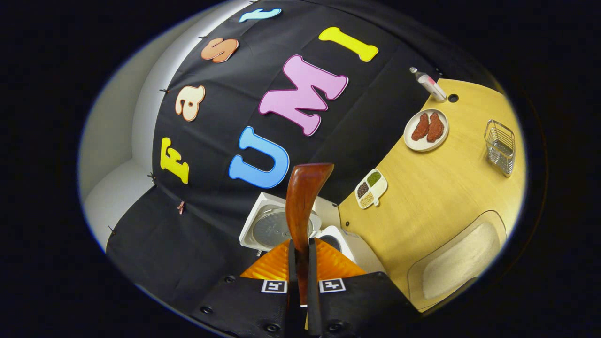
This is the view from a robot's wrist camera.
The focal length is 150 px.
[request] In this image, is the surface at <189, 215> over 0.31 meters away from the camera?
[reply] yes
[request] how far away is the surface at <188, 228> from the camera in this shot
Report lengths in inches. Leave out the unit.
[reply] 30.2
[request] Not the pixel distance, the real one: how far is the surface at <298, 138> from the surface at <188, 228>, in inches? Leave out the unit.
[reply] 39.9
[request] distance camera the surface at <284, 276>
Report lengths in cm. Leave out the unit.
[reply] 7.4
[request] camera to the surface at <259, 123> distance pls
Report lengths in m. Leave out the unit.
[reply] 0.648
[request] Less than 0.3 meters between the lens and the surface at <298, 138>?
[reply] no
